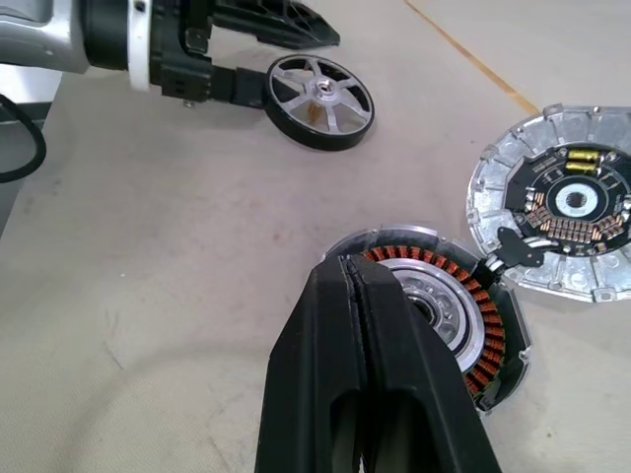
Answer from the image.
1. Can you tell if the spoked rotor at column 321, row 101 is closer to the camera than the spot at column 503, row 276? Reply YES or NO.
NO
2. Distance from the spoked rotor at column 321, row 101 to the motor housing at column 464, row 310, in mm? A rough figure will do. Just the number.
180
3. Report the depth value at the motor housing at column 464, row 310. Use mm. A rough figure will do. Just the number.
170
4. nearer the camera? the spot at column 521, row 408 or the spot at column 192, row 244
spot at column 521, row 408
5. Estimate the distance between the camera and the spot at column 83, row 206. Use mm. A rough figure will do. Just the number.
221
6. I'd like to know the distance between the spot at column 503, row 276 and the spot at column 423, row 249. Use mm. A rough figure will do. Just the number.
38
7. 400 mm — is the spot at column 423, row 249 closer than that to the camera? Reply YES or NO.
YES
